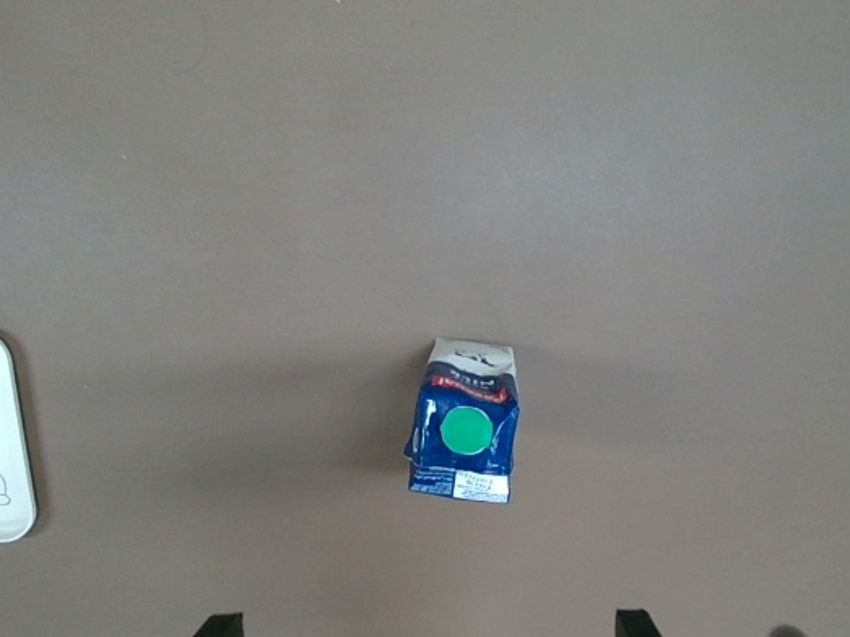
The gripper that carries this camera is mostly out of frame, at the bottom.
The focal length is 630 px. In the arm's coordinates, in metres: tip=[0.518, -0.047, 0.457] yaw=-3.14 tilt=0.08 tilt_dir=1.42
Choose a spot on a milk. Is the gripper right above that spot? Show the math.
Milk: at (464, 421)
Where the gripper would land: (456, 403)
Offset right in the picture ≈ 0.005 m
Offset up in the picture ≈ -0.010 m
Picture right, in the arm's axes = (cos(yaw), sin(yaw)) = (cos(-3.14), sin(-3.14)) = (-1.000, -0.002)
Picture up, in the arm's axes = (-sin(yaw), cos(yaw)) = (0.002, -1.000)
Move = offset right · picture right + offset up · picture up = 0.005 · (-1.000, -0.002) + (-0.010) · (0.002, -1.000) = (-0.005, 0.010) m
Goal = tip + move = (0.518, -0.047) + (-0.005, 0.010) = (0.513, -0.037) m
Length of the move = √((-0.005)² + 0.010²) = 0.011 m
Lined up (within 0.02 m)? 0.011 < 0.02, so yes
